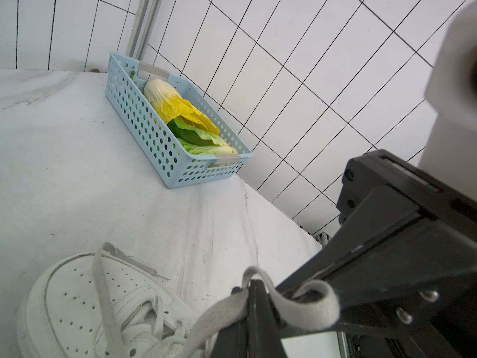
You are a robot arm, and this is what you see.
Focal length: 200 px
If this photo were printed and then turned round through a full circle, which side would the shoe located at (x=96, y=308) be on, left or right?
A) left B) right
A

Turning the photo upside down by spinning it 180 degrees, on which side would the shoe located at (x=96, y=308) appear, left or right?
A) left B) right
B

